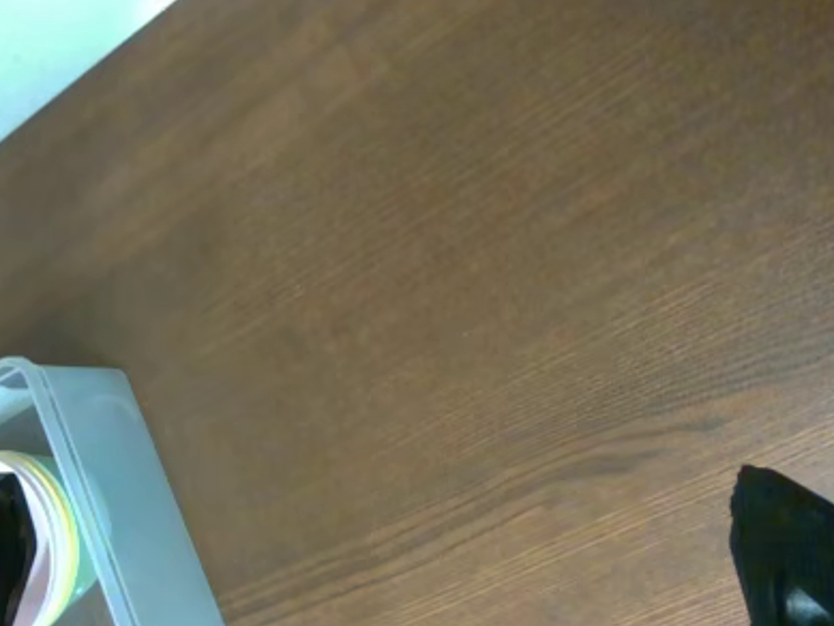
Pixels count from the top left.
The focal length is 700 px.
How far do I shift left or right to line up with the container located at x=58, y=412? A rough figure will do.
left: 18 centimetres
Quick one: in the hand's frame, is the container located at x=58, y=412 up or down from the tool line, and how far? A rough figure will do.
down: 18 centimetres
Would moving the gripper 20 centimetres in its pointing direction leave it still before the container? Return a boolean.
true
